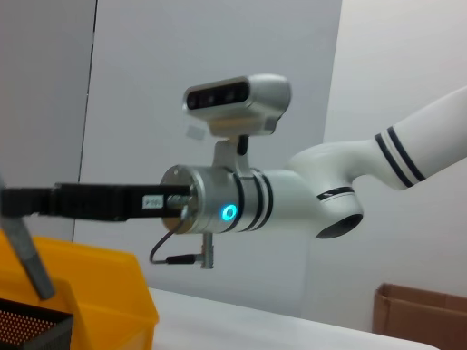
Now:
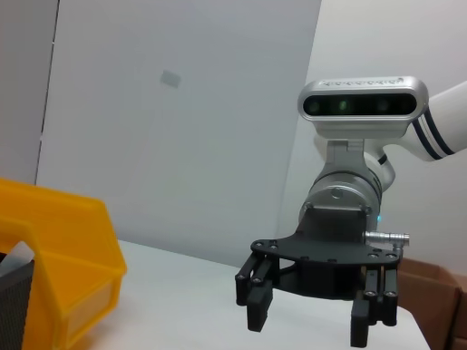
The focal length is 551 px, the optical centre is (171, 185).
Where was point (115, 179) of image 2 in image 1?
[148, 231]
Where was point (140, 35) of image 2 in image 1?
[165, 95]
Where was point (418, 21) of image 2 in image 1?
[443, 57]
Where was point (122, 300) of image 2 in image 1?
[157, 348]
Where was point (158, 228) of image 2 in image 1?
[190, 276]
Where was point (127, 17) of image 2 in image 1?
[153, 80]
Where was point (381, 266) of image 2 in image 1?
moved
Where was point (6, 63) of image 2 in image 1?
[44, 129]
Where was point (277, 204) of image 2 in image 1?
[305, 248]
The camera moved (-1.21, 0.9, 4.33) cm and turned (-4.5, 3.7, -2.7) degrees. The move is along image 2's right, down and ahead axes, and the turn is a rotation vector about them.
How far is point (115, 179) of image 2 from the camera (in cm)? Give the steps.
Same point in image 1: (148, 231)
Lens distortion: small
Without the rotation = (148, 231) rotated by (4.5, -3.7, 2.7) degrees = (111, 186)
Disparity in y = 186 - 179 = 7 px, too small to triangulate
Depth by eye ≈ 88.6 cm
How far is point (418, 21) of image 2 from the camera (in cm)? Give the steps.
Same point in image 1: (443, 57)
Lens distortion: small
Without the rotation = (443, 57) rotated by (4.5, -3.7, 2.7) degrees = (412, 27)
Disparity in x = 412 - 418 = -6 px, too small to triangulate
Depth by eye ≈ 239.6 cm
